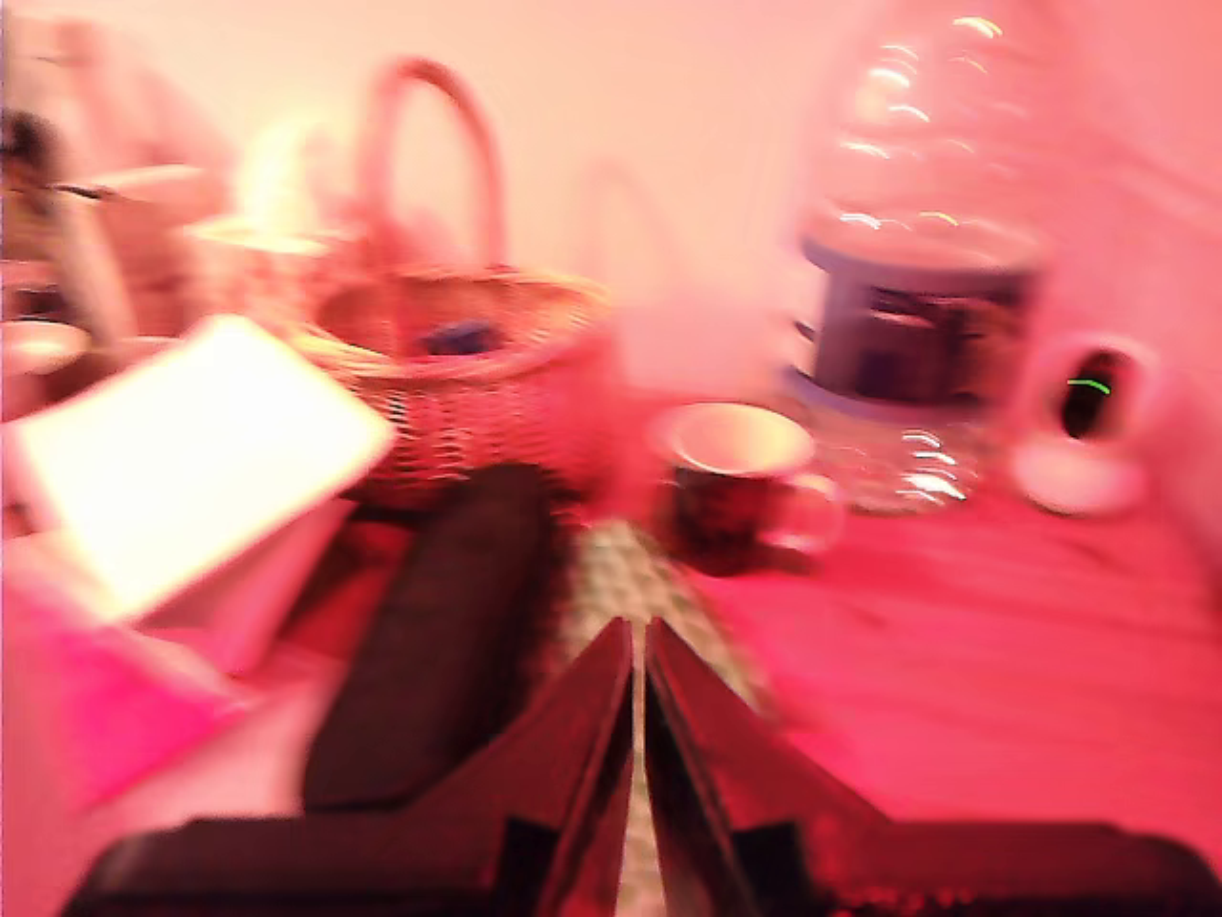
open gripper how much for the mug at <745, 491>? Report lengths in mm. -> Best guess: 80 millimetres.
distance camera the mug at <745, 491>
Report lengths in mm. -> It's 479 millimetres away.
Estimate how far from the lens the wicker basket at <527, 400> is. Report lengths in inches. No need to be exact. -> Depth: 20 inches.
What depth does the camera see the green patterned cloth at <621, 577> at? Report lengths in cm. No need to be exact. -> Its depth is about 44 centimetres.
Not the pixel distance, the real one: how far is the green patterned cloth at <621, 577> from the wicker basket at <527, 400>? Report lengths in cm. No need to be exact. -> My estimate is 13 centimetres.
